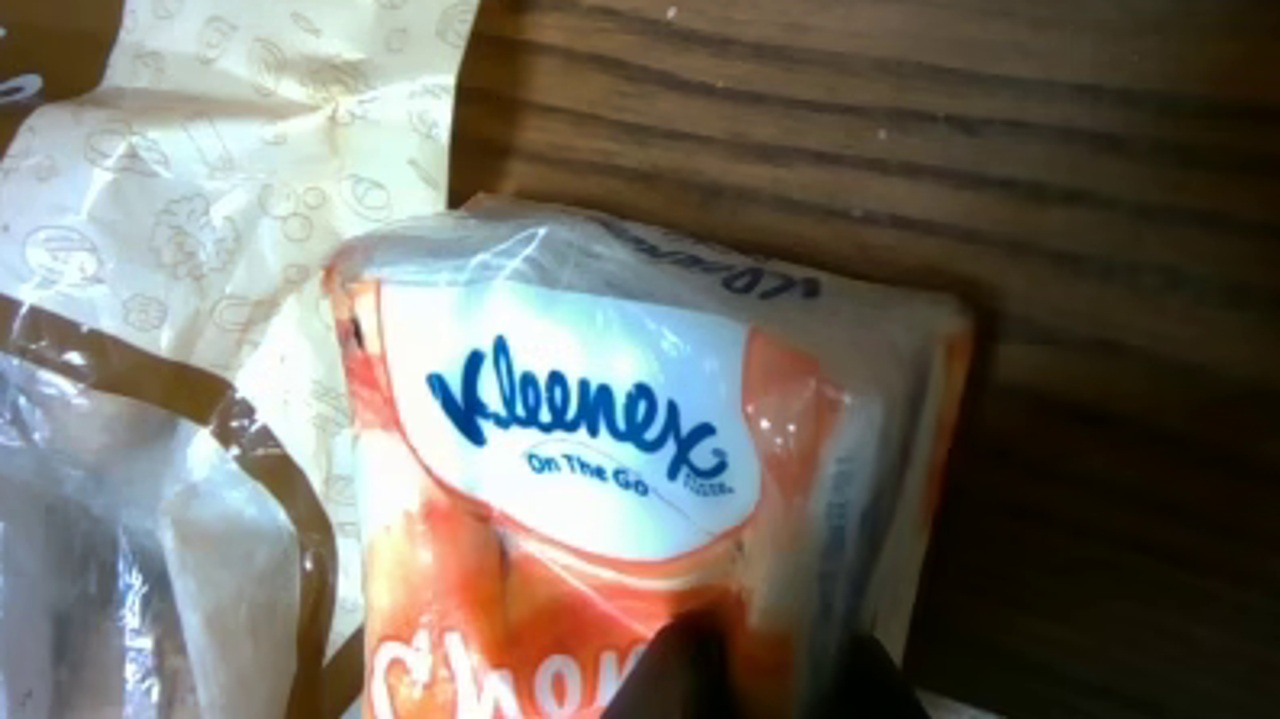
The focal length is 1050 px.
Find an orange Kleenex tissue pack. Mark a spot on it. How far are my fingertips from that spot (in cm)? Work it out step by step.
Where the fingertips would meet: pixel (782, 685), depth ≈ 9.5 cm
Orange Kleenex tissue pack: pixel (652, 407), depth ≈ 7.8 cm
Ahead = object depth − fingertip depth = 7.8 − 9.5 = -1.7 cm
Right of the fingertips ≈ -1.0 cm
Down from the fingertips ≈ -2.7 cm
Total distance = √(ahead² + right² + down²) = √((-1.7)² + (-1.0)² + (-2.7)²) = 3.3 cm
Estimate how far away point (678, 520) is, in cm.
7.9
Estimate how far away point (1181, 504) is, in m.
0.08
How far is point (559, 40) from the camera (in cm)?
10.3
